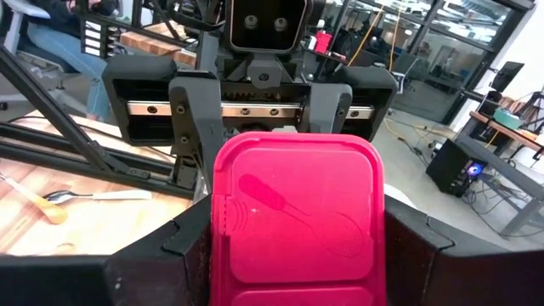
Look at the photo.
- In three-dimensional space, how far apart are the surface at (445,55) and the surface at (320,96) (cm)? Return JSON.
- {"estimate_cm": 569.1}
- The surface at (139,198) is how far from the camera (cm)? Return JSON.
- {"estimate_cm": 47.0}
- Depth reading at the surface at (320,96) (cm)? Return JSON.
- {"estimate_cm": 16.9}
- how much further back is the surface at (445,55) compared to the surface at (153,194)
I need it in cm. Return JSON.
- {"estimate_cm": 423.9}
- Out of the surface at (237,58) and the surface at (428,207), which is closer in? Return JSON.
- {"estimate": "surface at (237,58)"}
- distance camera the surface at (53,123)
I need it in cm. Return JSON.
- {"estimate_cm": 43.2}
- Measure the straight-line distance from the surface at (153,194) to the surface at (428,207). I need it in cm. Return JSON.
- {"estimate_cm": 273.6}
- The surface at (53,123) to the surface at (237,58), how far (cm)? Return JSON.
- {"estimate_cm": 40.8}
